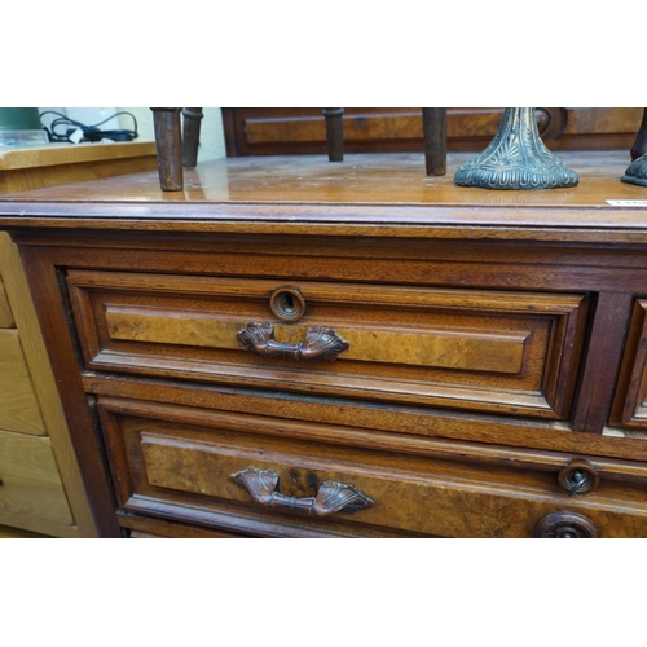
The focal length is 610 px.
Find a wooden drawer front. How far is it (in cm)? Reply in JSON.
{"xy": [360, 317], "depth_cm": 59.6}
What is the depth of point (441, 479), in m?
0.636
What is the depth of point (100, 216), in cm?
58.9
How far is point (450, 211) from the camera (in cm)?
52.9
